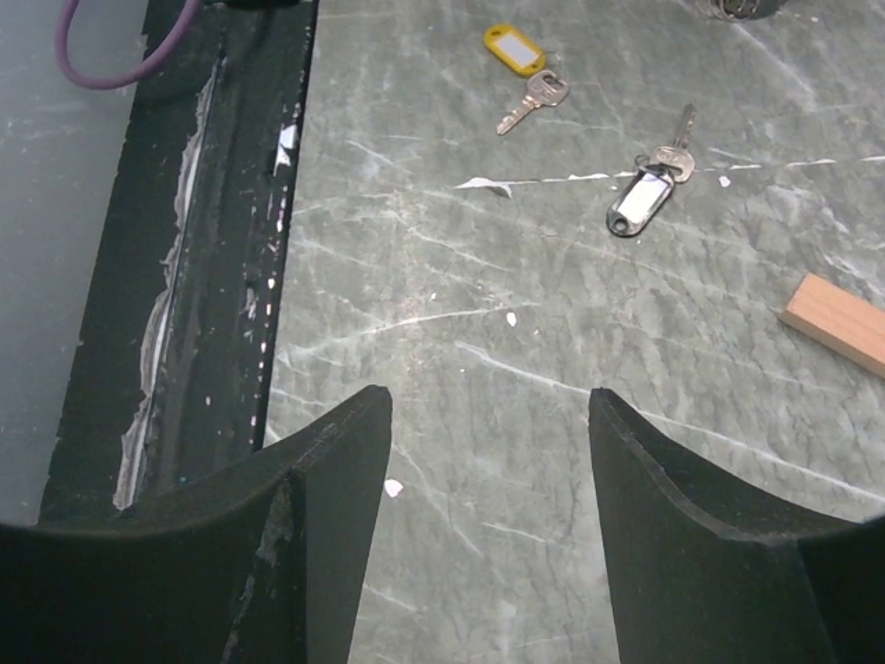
The separation between the fingertips and the yellow-tagged key located at 508,42 measures 31 centimeters.
